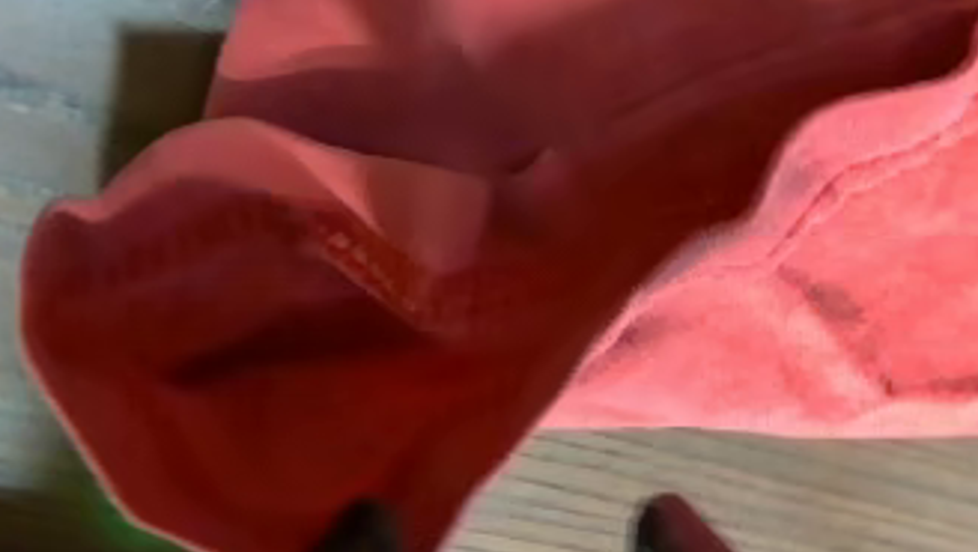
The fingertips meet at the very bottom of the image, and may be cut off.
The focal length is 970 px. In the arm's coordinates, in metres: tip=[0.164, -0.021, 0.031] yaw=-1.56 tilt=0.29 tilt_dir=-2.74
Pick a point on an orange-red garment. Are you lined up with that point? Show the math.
Orange-red garment: at (612, 174)
Going straight down, the gripper lands at: (483, 340)
Gap right in the picture ≈ 0.016 m
Gap up in the picture ≈ 0.014 m
Picture right, in the arm's axes = (cos(yaw), sin(yaw)) = (cos(-1.56), sin(-1.56)) = (0.011, -1.000)
Picture up, in the arm's axes = (-sin(yaw), cos(yaw)) = (1.000, 0.011)
Move = gap right × picture right + gap up × picture up = 0.016 × (0.011, -1.000) + 0.014 × (1.000, 0.011) = (0.014, -0.016) m
Goal = tip + move = (0.164, -0.021) + (0.014, -0.016) = (0.178, -0.037) m
Length of the move = √(0.014² + (-0.016)²) = 0.021 m
Lined up (within 0.02 m)? 0.021 ≥ 0.02, so no
